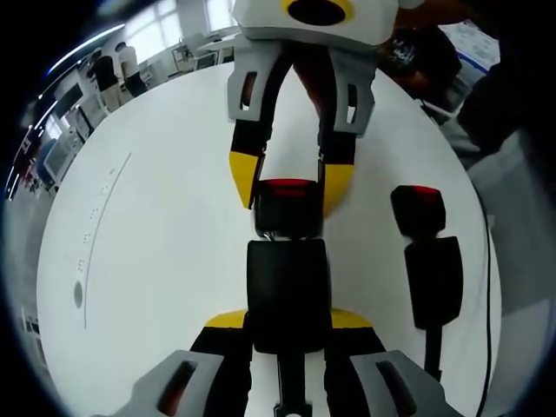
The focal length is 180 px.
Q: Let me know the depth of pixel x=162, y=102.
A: approximately 28.7 cm
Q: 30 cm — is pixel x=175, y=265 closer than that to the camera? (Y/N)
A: Y
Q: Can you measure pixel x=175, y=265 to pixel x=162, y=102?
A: approximately 39.9 cm
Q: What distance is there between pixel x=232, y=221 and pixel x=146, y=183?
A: approximately 13.7 cm
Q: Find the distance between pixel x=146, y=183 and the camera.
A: approximately 17.6 cm
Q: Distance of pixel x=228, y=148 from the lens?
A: approximately 18.9 cm
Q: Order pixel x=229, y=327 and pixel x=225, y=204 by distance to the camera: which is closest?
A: pixel x=229, y=327
